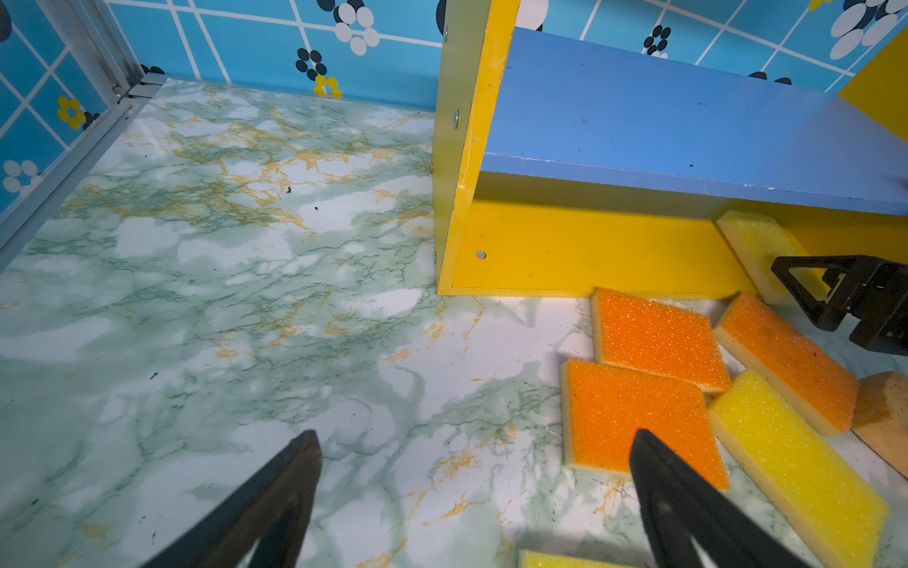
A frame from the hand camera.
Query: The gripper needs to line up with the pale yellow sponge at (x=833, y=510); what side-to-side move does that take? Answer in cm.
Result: That's 26.6 centimetres to the right.
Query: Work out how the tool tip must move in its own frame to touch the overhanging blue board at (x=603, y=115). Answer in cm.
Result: Go 10.2 centimetres to the right, 7.5 centimetres up and 20.1 centimetres forward.
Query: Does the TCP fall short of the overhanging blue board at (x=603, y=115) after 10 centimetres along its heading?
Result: Yes
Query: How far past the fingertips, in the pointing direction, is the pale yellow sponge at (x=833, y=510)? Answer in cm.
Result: 6.9 centimetres ahead.
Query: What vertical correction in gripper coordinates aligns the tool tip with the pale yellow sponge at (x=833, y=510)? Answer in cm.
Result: The up/down move of the end effector in its own frame that lines it up with the pale yellow sponge at (x=833, y=510) is 16.6 centimetres down.
